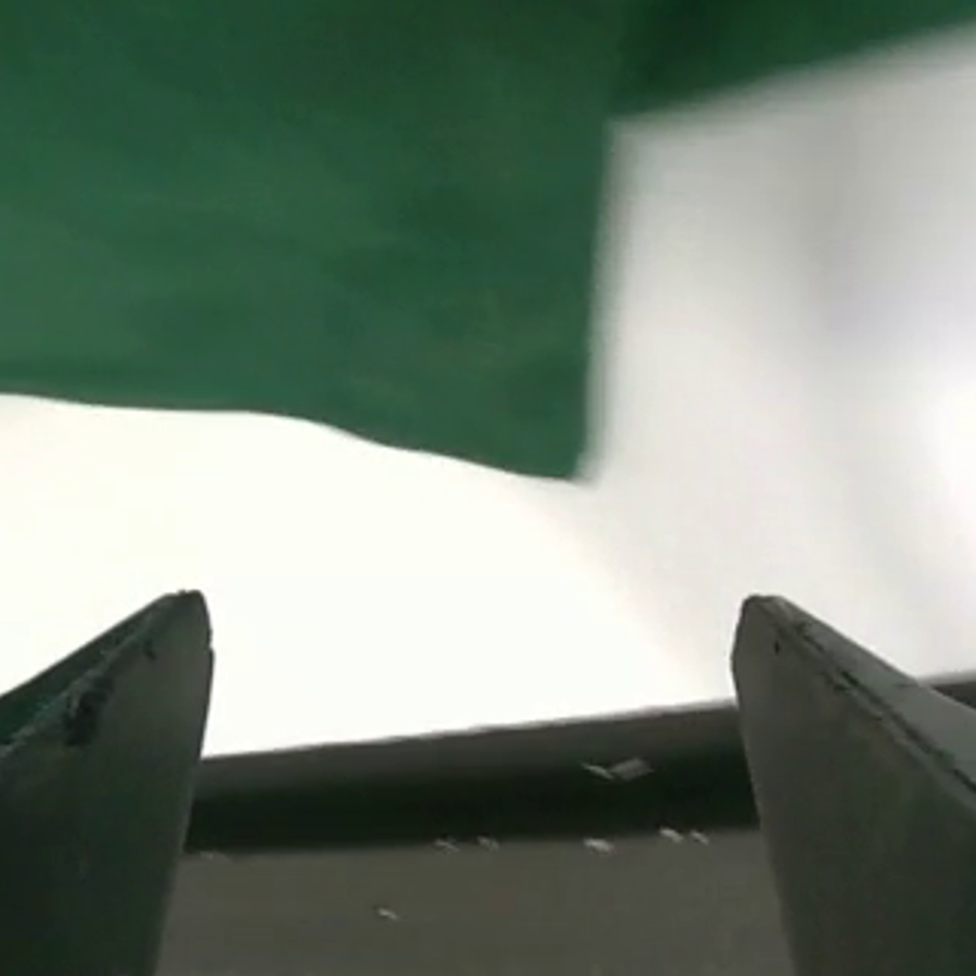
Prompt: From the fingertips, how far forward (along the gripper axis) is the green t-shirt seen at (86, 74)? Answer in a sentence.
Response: The approach depth from the fingertips to the green t-shirt seen at (86, 74) is about 8 cm.

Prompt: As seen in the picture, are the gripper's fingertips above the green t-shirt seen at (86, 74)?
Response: No.

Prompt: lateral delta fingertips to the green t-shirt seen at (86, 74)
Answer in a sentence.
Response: Seen from the wrist camera, the green t-shirt seen at (86, 74) is offset from the fingertips by 6 cm to the left.

